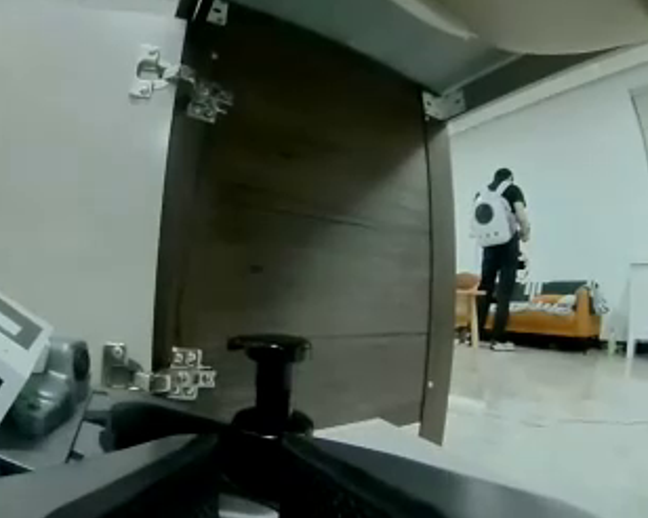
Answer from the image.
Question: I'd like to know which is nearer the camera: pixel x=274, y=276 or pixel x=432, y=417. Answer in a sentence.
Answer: Looking at pixel x=274, y=276 and pixel x=432, y=417, what sits nearer the lens is pixel x=274, y=276.

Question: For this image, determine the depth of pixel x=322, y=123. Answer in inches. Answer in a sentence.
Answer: Along the camera's viewing axis, pixel x=322, y=123 is 16.1 inches out.

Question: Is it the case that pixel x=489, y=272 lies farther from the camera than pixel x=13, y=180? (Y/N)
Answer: Y

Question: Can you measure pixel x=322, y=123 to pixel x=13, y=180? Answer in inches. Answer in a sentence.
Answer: Going straight from pixel x=322, y=123 to pixel x=13, y=180 covers 14.1 inches.

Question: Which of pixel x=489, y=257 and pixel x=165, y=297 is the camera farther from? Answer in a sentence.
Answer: As for pixel x=489, y=257 and pixel x=165, y=297, the farther away is pixel x=489, y=257.

